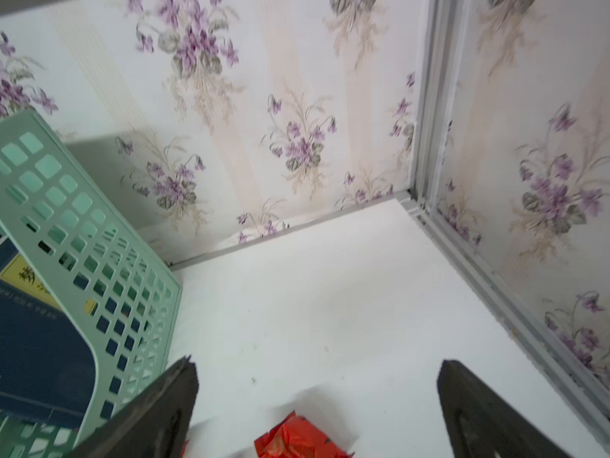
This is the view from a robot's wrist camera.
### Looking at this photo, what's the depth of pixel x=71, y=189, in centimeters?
25.2 centimeters

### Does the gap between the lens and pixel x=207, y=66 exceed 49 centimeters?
no

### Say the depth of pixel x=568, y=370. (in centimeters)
27.3 centimeters

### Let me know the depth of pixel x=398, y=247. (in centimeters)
39.5 centimeters

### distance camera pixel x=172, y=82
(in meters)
0.315 meters

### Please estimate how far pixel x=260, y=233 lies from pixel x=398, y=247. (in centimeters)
24.2 centimeters

